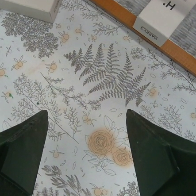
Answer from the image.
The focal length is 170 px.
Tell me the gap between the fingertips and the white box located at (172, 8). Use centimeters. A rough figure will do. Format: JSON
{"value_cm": 22}
